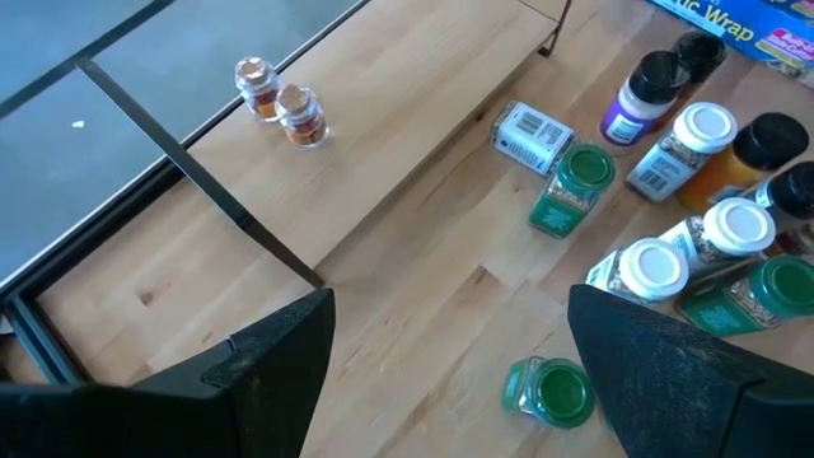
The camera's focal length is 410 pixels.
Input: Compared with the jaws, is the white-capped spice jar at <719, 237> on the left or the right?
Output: right
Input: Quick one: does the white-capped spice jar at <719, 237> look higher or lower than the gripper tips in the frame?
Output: Higher
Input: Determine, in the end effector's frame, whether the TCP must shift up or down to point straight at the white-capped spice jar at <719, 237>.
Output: down
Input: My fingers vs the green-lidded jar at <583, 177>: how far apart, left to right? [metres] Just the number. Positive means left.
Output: -0.130
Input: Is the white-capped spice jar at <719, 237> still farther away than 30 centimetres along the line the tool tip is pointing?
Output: Nope
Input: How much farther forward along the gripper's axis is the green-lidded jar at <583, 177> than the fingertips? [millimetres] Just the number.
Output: 234
